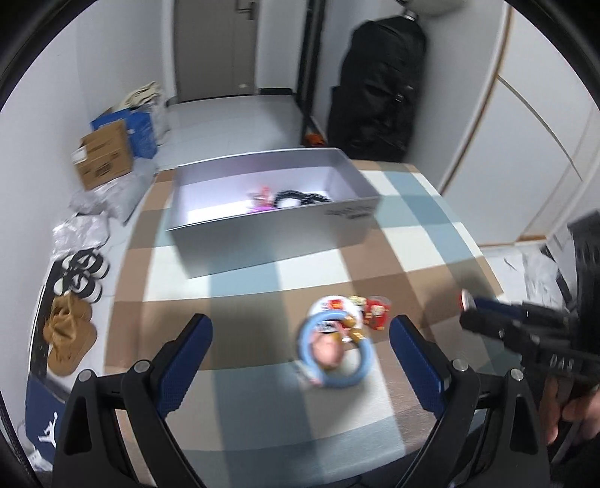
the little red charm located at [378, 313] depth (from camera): 17.3 cm.
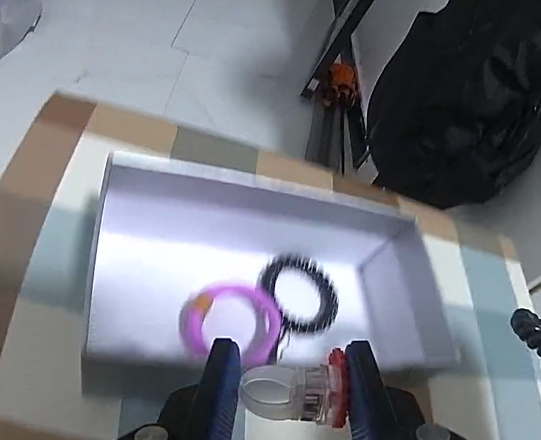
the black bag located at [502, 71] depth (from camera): 42.5 cm.
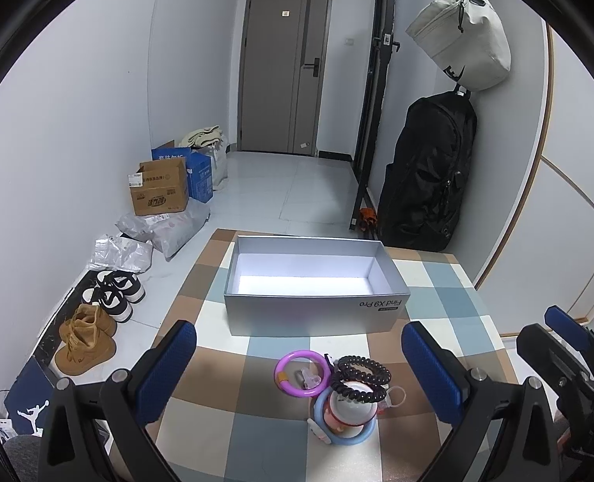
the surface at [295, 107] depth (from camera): 219.7 cm.
